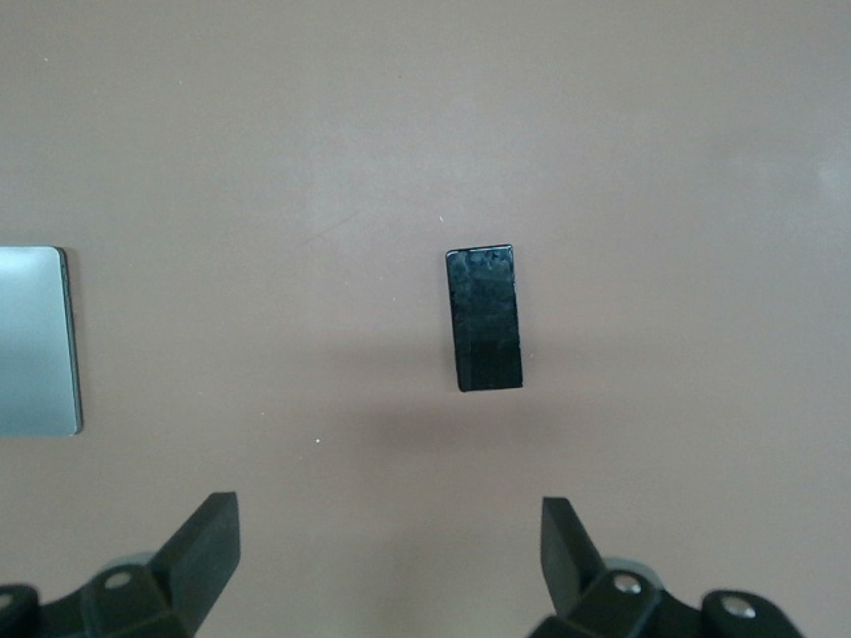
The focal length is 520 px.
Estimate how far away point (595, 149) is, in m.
0.54
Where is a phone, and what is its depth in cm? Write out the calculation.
Location: (483, 299)
Edges: (478, 248), (489, 388)
Apparent span = sqrt((489 - 478)**2 + (388 - 248)**2) = 140 px
True span ~ 15.3 cm
Distance = focal length * true span / apparent span = 520 * 15.3 / 140 = 56.8 cm
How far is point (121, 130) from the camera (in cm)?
53.7
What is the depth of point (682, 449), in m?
0.58
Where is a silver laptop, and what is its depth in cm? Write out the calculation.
Location: (40, 391)
Edges: (40, 246), (40, 435)
Apparent span = 435 - 246 = 189 px
True span ~ 21.3 cm
Distance = focal length * true span / apparent span = 520 * 21.3 / 189 = 58.6 cm
